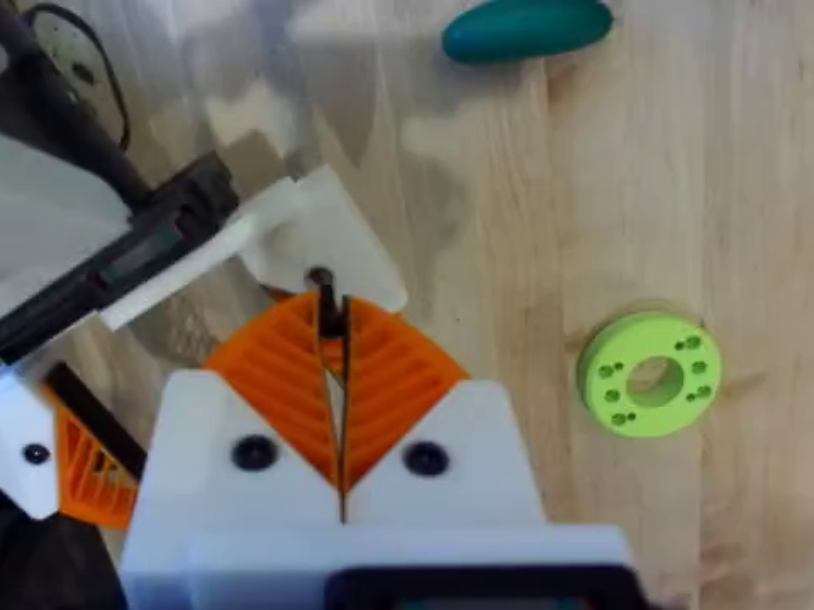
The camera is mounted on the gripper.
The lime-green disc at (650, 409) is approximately 9 centimeters in width.
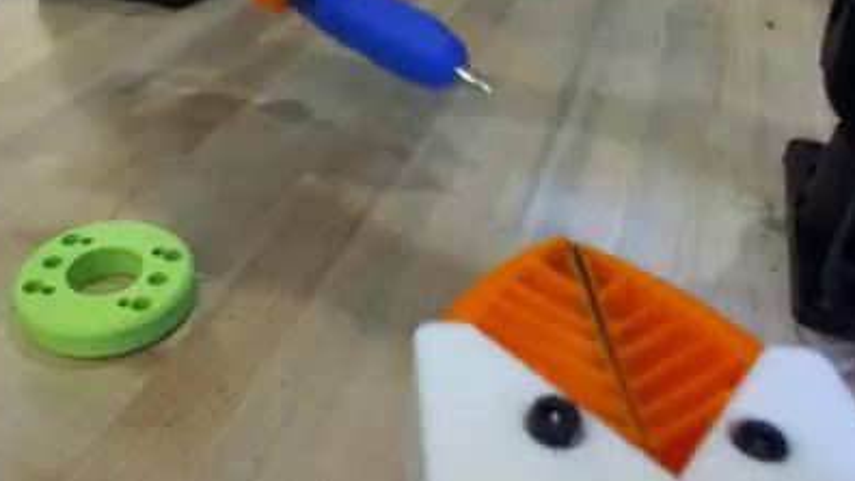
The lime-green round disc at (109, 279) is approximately 8 centimeters in width.
